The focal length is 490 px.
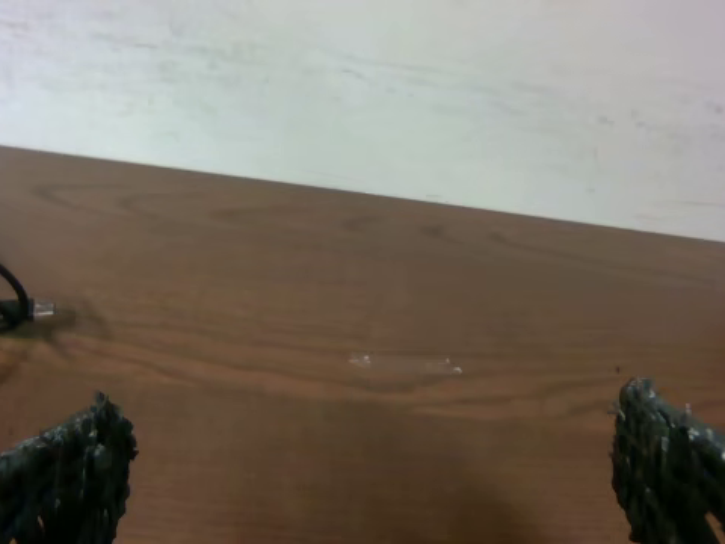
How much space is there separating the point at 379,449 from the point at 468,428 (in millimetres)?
62

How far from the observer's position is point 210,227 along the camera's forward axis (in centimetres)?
49.2

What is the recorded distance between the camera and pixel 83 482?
7.6 cm

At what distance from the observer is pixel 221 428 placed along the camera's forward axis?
0.291 meters

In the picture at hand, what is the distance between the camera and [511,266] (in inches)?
19.80

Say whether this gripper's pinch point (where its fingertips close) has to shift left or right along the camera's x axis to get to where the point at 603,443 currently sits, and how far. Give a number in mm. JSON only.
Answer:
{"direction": "right", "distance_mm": 157}

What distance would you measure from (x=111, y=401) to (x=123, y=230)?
221 mm

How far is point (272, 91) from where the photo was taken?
1.810ft

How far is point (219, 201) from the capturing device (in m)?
0.540

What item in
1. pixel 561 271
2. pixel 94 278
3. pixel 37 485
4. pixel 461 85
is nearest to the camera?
pixel 37 485

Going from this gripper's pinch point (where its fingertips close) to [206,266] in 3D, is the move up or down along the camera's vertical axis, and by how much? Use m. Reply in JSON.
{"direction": "up", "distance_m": 0.039}

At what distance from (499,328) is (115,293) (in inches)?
12.26

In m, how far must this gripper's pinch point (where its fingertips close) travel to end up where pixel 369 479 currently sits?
0.197

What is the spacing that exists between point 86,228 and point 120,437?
17.22 inches

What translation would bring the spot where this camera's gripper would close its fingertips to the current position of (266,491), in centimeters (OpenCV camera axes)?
(-5.1, 8.3, 16.6)

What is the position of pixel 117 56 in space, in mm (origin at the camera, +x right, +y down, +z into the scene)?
(-269, -236, 532)

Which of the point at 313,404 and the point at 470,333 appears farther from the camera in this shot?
the point at 470,333

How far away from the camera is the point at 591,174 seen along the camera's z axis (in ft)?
1.968

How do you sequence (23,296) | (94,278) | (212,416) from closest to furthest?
(212,416) → (23,296) → (94,278)

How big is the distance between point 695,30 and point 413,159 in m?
0.327

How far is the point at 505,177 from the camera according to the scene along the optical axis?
1.977 feet

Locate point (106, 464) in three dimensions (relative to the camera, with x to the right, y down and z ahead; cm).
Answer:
(-4.3, 3.2, 8.2)

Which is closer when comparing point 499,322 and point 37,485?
point 37,485

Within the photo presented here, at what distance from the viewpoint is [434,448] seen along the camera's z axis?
298 mm

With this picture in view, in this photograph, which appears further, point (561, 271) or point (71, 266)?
point (561, 271)

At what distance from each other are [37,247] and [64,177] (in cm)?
15.5

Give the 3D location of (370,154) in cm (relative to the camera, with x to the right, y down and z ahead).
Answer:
(1.0, -14.1, 58.9)
